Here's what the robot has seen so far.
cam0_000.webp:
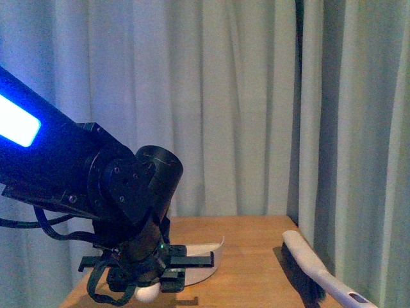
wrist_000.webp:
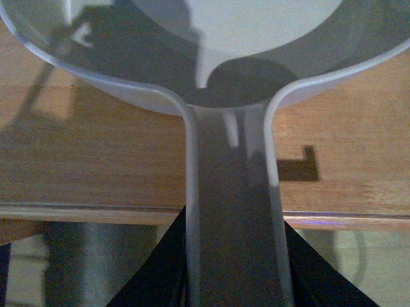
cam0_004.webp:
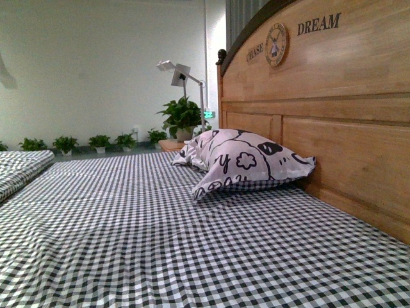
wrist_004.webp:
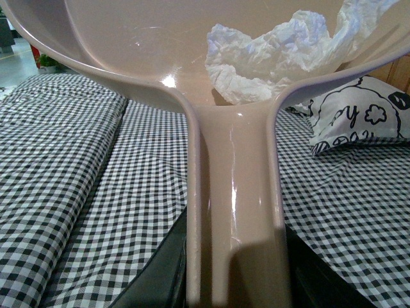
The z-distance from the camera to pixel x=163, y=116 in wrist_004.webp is 107.0 centimetres.
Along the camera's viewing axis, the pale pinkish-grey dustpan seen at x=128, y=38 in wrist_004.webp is 17.1 centimetres out.
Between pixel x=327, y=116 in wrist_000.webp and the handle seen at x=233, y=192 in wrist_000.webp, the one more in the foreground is the handle seen at x=233, y=192 in wrist_000.webp.
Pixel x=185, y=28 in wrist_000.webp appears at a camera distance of 16.5 centimetres.
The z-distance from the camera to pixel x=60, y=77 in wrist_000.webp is 16.3 centimetres.
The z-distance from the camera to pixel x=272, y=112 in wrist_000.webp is 8.6 centimetres.
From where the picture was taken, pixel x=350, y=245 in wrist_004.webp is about 48.4 centimetres away.
